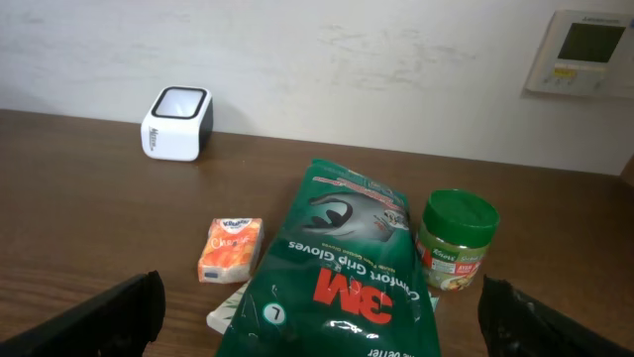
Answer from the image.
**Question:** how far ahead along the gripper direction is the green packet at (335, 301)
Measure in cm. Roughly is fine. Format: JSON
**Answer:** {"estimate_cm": 9}

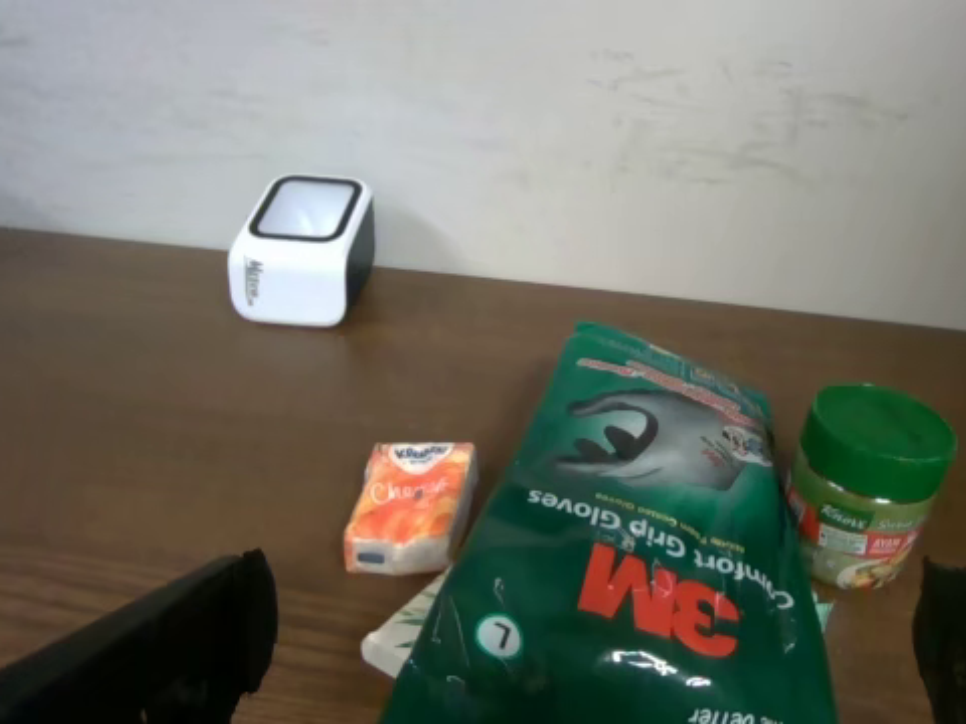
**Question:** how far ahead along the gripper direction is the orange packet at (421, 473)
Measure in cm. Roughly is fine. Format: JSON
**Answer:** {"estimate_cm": 21}

